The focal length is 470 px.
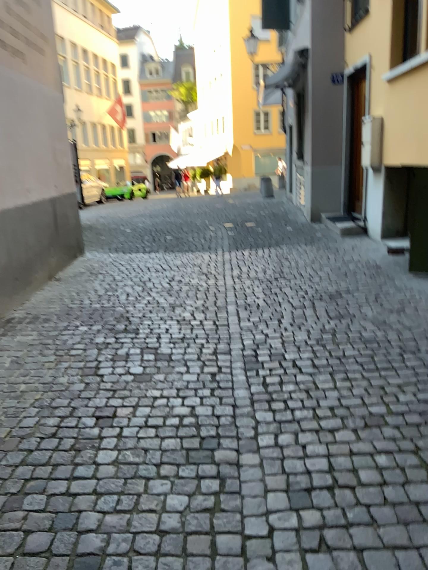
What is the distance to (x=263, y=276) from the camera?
4859 millimetres

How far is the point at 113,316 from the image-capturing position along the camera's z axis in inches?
153

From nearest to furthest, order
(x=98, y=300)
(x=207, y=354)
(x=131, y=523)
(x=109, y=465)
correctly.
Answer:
(x=131, y=523) → (x=109, y=465) → (x=207, y=354) → (x=98, y=300)

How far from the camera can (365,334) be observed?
10.5ft

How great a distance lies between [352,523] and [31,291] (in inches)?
154

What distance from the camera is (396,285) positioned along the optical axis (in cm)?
416

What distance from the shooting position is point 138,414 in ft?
7.95

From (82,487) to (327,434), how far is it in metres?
1.08

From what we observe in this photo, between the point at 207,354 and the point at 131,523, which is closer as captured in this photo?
the point at 131,523

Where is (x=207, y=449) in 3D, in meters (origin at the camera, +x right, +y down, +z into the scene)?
(-0.03, 0.77, 2.12)

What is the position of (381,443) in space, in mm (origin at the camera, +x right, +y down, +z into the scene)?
(726, 711, 2043)

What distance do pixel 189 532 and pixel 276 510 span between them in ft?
1.07

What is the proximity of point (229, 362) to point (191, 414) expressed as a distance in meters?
0.62

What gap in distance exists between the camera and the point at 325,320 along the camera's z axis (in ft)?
11.5

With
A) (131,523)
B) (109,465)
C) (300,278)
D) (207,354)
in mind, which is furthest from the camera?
(300,278)

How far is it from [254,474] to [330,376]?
3.00 feet

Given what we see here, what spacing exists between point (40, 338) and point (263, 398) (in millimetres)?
1825

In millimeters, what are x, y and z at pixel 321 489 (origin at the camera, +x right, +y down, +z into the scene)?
(413, 809, 1810)

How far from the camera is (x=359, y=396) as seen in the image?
243 centimetres

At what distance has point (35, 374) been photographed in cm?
290

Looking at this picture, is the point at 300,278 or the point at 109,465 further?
the point at 300,278

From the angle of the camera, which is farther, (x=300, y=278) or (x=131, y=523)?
(x=300, y=278)

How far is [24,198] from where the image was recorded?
4.78 metres
